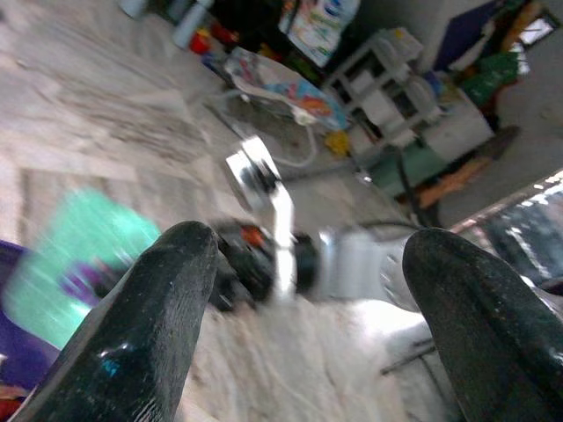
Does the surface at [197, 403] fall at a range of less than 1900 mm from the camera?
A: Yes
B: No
A
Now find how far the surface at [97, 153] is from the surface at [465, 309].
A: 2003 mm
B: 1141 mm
B
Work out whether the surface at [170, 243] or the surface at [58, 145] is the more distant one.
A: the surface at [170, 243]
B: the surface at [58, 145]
B
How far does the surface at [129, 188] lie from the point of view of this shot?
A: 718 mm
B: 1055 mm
B
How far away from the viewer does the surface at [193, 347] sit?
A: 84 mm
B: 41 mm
A
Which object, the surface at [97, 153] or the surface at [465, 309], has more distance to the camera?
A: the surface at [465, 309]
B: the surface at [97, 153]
B
